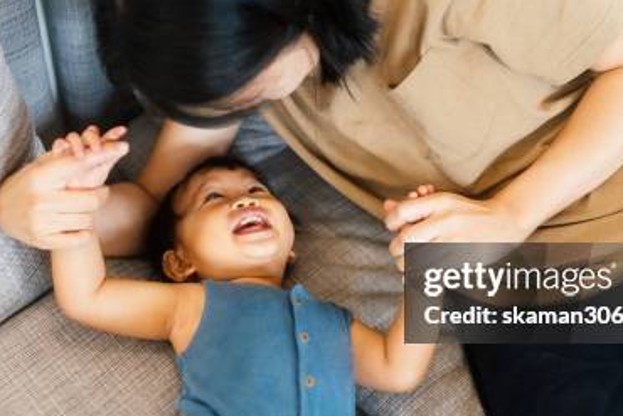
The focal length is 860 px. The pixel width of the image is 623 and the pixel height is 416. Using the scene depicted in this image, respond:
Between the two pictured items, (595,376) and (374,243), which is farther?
(374,243)

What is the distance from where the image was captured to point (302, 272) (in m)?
1.18

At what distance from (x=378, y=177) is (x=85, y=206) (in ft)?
1.26

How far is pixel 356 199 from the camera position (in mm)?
1165

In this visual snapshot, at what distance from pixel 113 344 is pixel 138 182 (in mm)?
255

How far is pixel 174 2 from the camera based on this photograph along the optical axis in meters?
0.74

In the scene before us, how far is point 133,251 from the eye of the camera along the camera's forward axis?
46.4 inches

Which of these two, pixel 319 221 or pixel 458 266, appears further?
pixel 319 221

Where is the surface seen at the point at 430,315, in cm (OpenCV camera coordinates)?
(14, 13, 105)

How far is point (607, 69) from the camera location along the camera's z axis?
0.97 meters

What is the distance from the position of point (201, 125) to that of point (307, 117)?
0.24 m

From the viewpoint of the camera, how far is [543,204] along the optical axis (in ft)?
3.29

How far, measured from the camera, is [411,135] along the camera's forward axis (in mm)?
1058

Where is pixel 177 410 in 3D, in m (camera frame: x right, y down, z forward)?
(-0.15, 0.23, 1.01)

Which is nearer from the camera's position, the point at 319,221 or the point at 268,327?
the point at 268,327

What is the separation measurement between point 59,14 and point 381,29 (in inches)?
17.2

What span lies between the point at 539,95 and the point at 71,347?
63 centimetres

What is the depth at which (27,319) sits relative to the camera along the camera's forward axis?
1052 millimetres

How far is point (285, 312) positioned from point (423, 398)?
21cm

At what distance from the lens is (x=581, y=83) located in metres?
1.03

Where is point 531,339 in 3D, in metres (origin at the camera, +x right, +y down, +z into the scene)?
(0.28, 0.17, 1.09)
